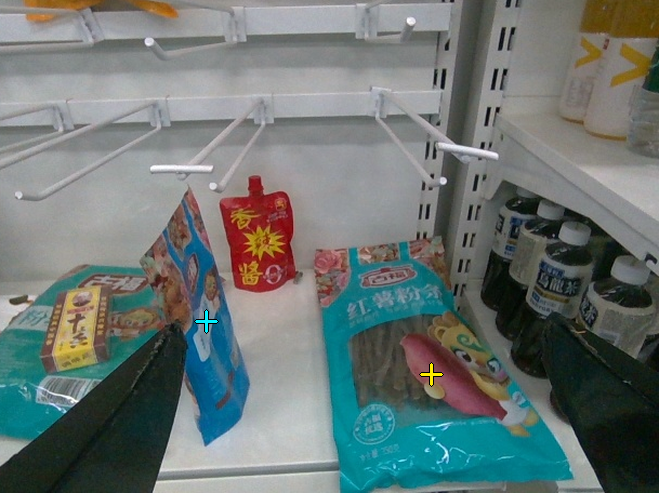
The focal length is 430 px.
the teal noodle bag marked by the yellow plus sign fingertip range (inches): 14.8
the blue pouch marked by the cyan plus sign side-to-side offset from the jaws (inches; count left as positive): 4.5
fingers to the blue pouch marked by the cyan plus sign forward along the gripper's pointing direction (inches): 9.5
